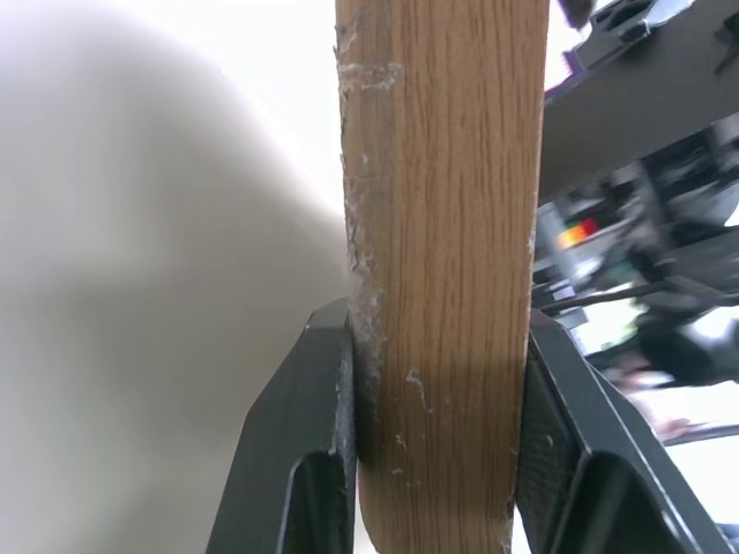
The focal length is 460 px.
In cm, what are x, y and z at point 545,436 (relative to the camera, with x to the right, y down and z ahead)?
(2.4, 2.1, 6.1)

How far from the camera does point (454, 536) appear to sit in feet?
0.248

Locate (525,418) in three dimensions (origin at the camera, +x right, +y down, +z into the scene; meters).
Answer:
(0.023, 0.021, 0.068)

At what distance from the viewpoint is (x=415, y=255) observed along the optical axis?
0.063 m

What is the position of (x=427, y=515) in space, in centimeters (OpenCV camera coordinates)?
(1.0, 3.9, 7.4)

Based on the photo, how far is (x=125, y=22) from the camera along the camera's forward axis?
5.25 inches

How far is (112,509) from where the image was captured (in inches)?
3.43

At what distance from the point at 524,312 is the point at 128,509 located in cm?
8.4

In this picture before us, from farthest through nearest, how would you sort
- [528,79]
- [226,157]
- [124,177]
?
[226,157] > [124,177] > [528,79]

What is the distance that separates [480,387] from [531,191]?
0.095ft

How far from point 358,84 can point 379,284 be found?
2.8cm

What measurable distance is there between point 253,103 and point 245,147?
0.071ft

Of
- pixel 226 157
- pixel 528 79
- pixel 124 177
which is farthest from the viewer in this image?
pixel 226 157

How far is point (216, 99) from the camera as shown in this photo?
0.153m

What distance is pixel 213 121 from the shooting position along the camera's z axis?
0.488 ft

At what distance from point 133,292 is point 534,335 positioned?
90 mm

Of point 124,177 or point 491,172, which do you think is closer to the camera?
point 491,172

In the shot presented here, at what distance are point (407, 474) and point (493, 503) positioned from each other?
1.5cm

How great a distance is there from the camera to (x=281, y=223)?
0.157m

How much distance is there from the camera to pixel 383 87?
0.060 meters

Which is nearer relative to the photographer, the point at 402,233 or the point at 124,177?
the point at 402,233

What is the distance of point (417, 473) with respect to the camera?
0.234 ft

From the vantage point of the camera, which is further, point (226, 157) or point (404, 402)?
point (226, 157)
